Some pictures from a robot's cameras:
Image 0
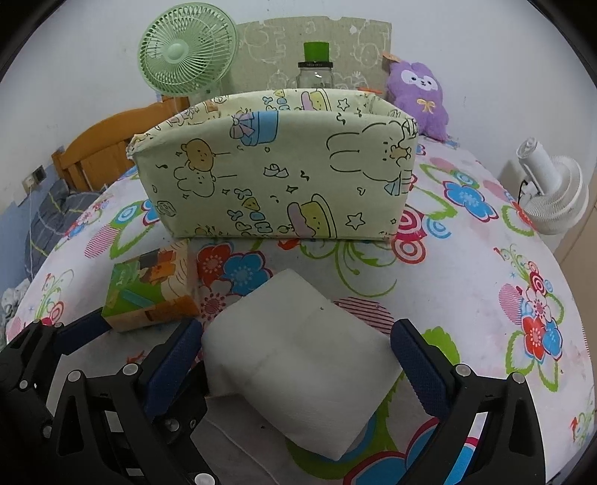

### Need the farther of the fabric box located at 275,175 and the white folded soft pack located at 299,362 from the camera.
the fabric box

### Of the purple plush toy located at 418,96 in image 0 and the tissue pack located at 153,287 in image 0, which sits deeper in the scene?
the purple plush toy

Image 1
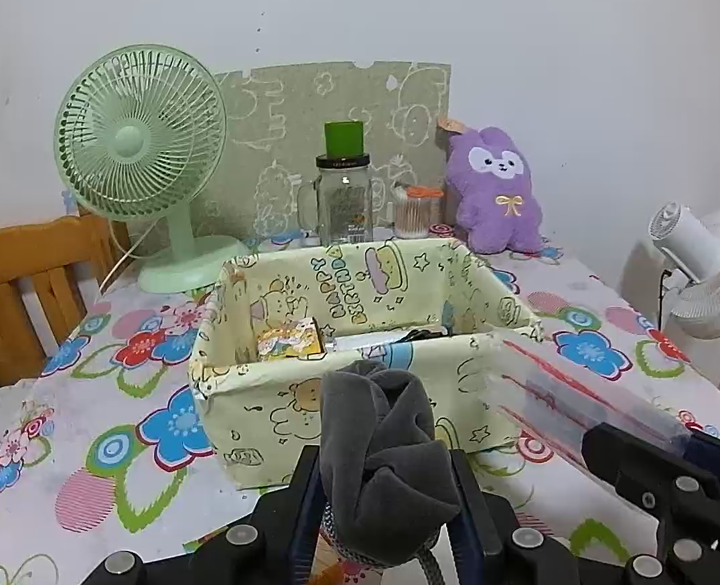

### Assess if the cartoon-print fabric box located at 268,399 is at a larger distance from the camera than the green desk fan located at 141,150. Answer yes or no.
no

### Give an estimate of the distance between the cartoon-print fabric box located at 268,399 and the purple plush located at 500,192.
~486 millimetres

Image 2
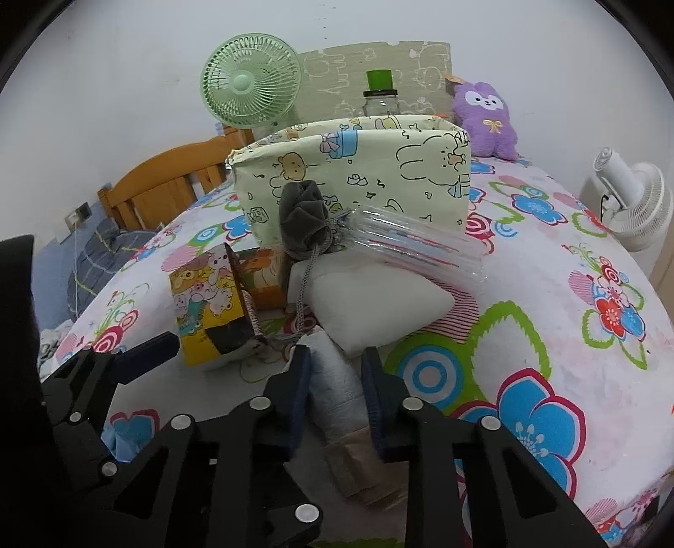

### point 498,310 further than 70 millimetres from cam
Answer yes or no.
yes

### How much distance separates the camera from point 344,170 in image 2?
~181 millimetres

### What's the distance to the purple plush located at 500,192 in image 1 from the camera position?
~564 millimetres

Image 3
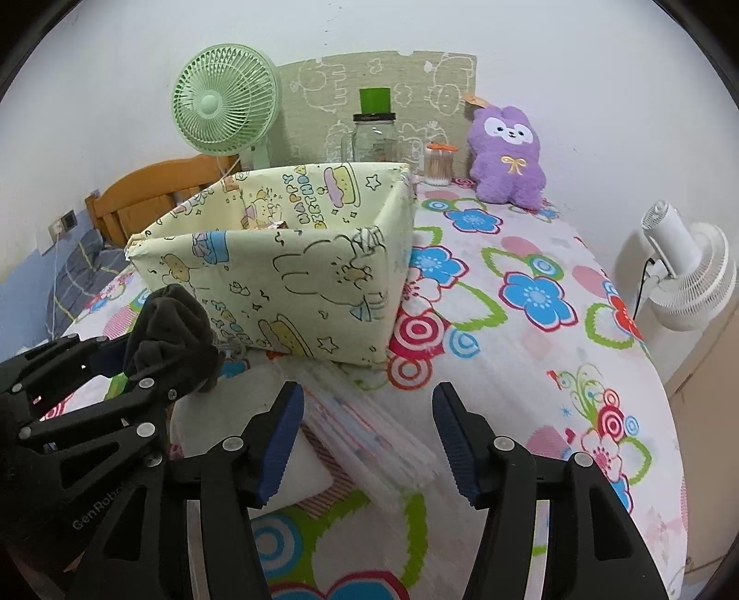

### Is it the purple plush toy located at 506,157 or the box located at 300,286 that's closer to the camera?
the box

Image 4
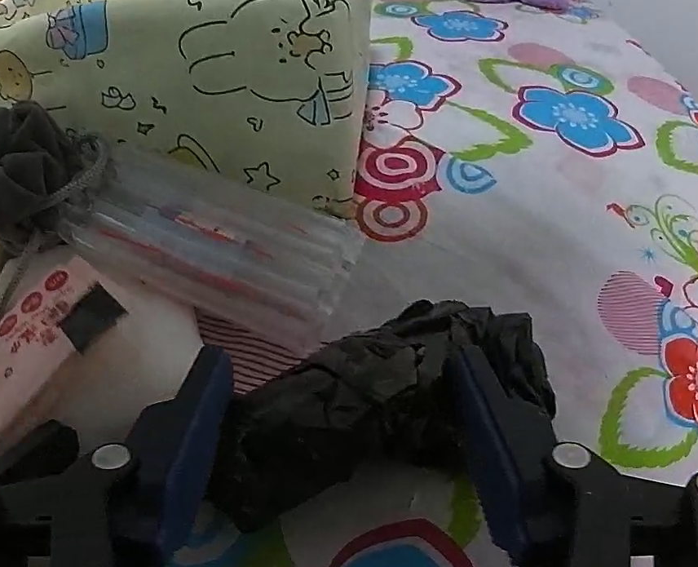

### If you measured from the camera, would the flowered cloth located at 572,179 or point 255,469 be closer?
point 255,469

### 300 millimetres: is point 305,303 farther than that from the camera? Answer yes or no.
no

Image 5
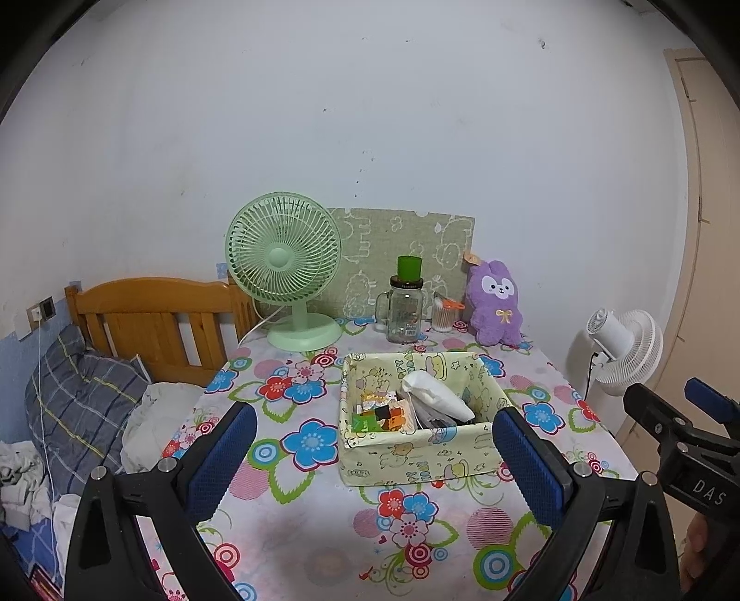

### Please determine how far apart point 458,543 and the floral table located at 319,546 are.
~144 millimetres

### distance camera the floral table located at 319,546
~222 millimetres

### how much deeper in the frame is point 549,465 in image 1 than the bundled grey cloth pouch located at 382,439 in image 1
~145 millimetres

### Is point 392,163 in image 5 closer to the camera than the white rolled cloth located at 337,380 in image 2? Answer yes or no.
no

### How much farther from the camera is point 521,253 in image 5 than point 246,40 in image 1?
152 millimetres

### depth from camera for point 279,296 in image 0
~120 millimetres

